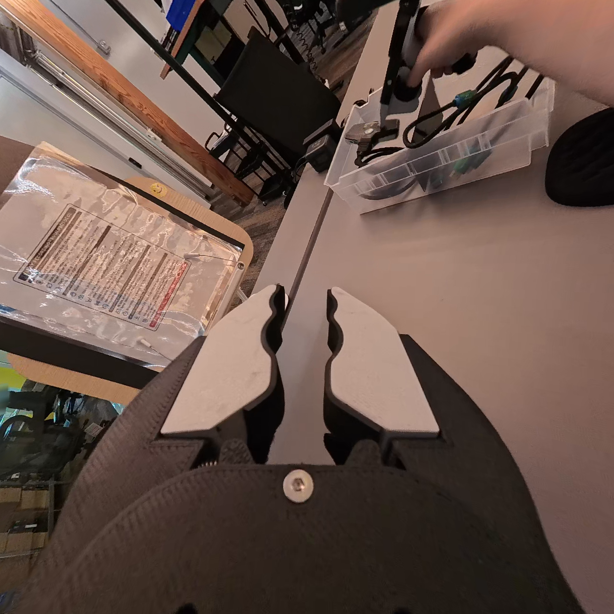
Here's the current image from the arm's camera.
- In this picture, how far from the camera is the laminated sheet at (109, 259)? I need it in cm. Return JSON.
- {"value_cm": 38.7}
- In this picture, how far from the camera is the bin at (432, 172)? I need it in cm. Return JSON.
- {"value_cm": 38.7}
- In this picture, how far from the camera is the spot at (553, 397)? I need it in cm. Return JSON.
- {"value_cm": 23.3}
